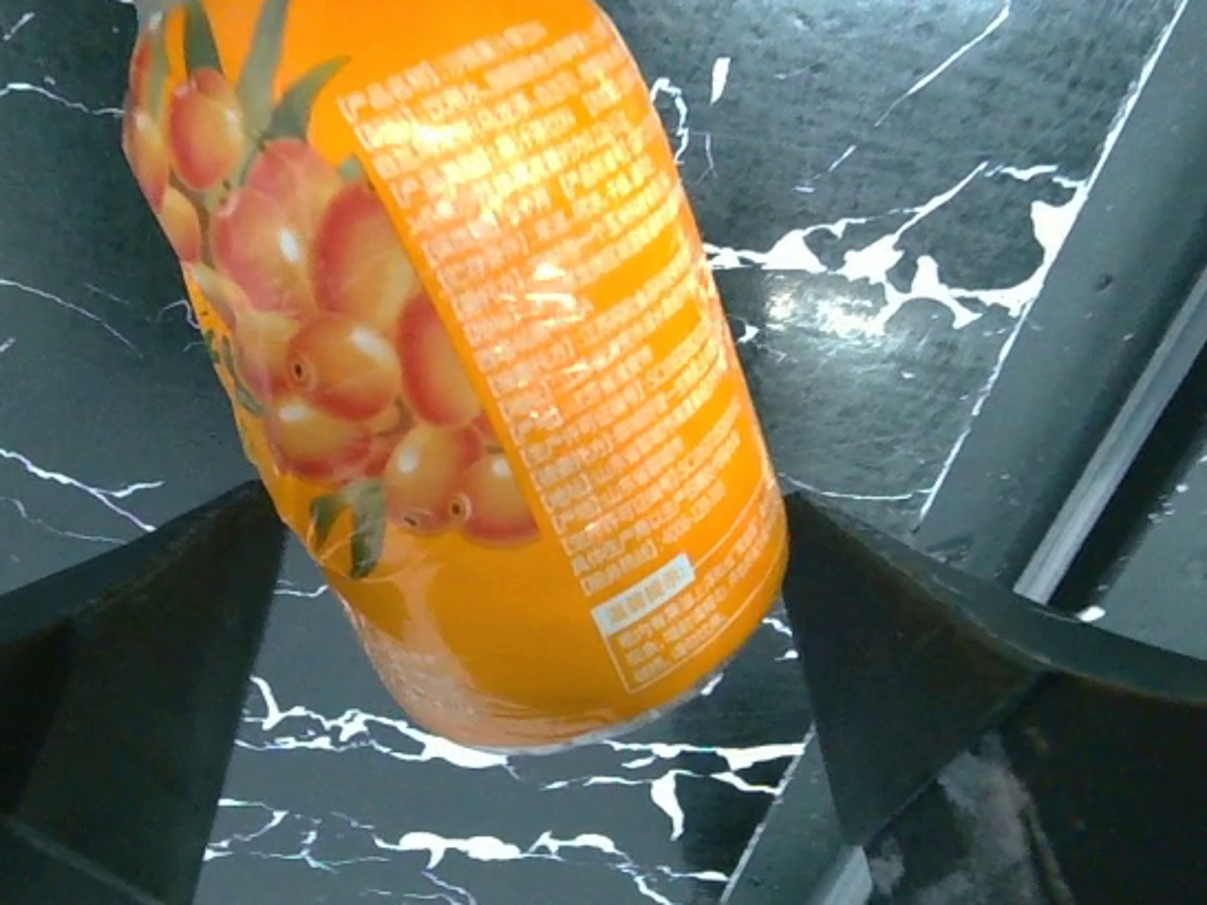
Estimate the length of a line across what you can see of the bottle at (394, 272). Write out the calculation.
Physical span ≈ 5.3 cm
Edge pixels: (211, 347), (671, 161)
Span in the image = √((671 - 211)² + (347 - 161)²) = 496 px
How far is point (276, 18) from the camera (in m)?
0.079
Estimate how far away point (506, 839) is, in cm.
20.9
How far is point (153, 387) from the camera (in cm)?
15.3
